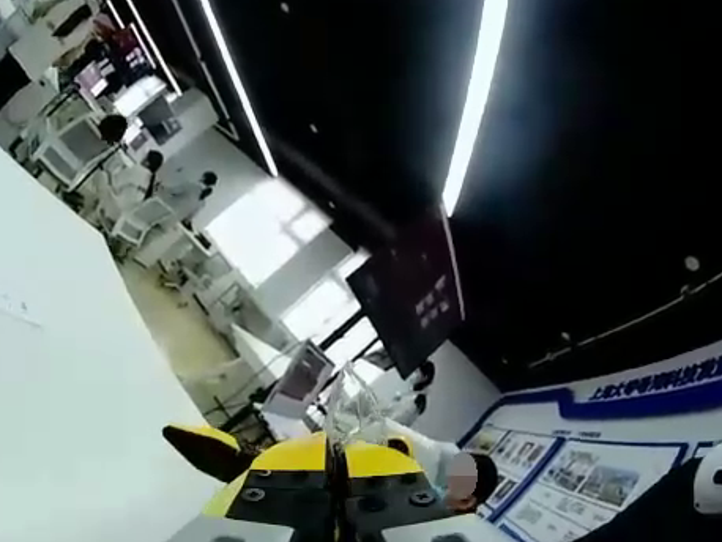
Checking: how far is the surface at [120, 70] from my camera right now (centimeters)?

205.7 centimeters.

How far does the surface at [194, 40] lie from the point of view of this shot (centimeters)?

394.6 centimeters.

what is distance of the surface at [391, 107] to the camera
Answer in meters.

2.753 meters.

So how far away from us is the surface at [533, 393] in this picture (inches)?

129.3 inches.

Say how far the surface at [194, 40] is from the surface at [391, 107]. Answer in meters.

3.890 meters.

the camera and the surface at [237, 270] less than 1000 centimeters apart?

Yep.

